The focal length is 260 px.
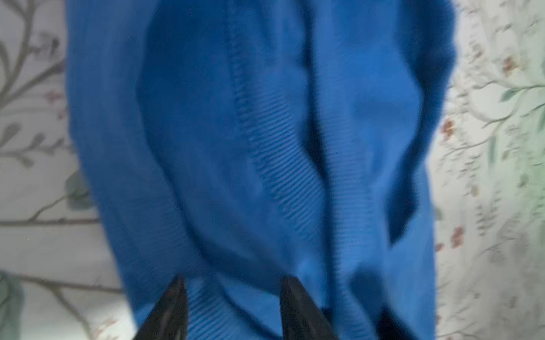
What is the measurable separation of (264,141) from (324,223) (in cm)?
4.3

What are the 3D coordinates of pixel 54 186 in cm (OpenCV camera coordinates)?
(-7.2, 0.5, 7.6)

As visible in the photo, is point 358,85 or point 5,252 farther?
point 358,85

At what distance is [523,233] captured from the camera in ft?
0.877

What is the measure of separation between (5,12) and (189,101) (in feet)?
0.191

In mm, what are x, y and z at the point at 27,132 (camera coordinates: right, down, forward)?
(-76, -11, 69)

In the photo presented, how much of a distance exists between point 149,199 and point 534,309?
15.28 inches

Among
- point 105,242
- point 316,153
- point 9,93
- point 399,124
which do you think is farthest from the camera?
point 399,124

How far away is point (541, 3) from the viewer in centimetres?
22.3

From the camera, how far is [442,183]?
190 mm

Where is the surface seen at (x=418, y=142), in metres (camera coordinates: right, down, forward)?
(0.083, -0.016, 0.160)

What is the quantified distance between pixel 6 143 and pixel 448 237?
0.821 feet

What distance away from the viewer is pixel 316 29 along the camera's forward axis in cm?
10.0

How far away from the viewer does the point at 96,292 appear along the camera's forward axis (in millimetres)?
89

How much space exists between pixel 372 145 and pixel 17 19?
0.467 feet

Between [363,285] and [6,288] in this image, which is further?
[363,285]

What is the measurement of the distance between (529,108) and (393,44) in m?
0.187

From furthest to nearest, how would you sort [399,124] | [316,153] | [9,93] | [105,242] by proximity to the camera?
[399,124]
[316,153]
[105,242]
[9,93]

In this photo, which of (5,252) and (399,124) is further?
(399,124)

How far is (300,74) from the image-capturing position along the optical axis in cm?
10.3

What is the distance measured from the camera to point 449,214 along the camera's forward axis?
0.200m

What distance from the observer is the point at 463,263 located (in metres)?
0.220

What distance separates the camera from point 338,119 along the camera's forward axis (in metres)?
0.111
